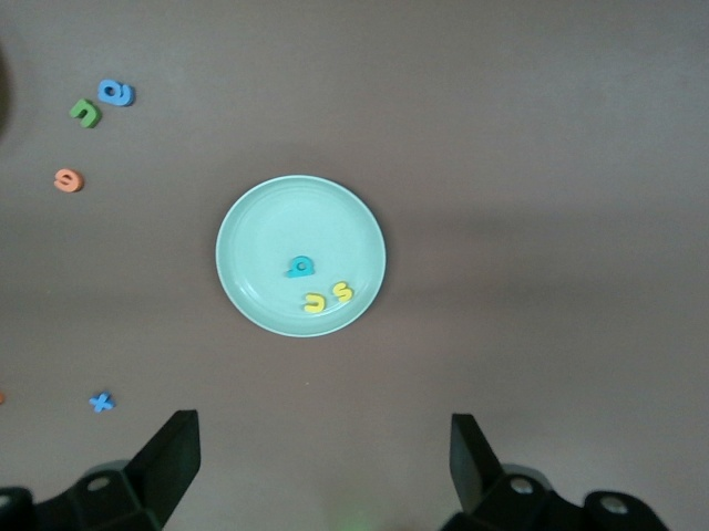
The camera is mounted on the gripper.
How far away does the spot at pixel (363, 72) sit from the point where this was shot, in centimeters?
47.3 centimeters
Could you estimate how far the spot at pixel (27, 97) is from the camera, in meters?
0.468 meters
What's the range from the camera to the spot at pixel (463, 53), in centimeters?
47.1 centimeters
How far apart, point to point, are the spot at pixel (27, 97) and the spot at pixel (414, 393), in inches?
23.1 inches
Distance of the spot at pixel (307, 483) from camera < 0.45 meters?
no
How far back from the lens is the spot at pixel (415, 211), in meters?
0.521 meters
